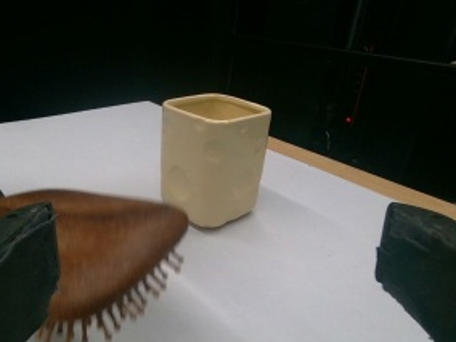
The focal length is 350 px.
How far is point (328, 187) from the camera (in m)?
0.433
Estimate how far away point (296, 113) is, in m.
1.632
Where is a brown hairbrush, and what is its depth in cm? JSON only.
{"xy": [121, 233], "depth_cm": 16.9}
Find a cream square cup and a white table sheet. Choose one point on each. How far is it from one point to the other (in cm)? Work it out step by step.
Cream square cup: pixel (214, 124), depth ~ 28.0 cm
White table sheet: pixel (273, 313), depth ~ 25.1 cm
Offset in the image plane ~ 14.8 cm
Depth offset = 28.0 - 25.1 = 2.9 cm
Straight-line distance = sqrt(offset in the image plane**2 + depth offset**2) = sqrt(14.8**2 + 2.9**2) = 15.1 cm
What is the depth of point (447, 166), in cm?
152.6
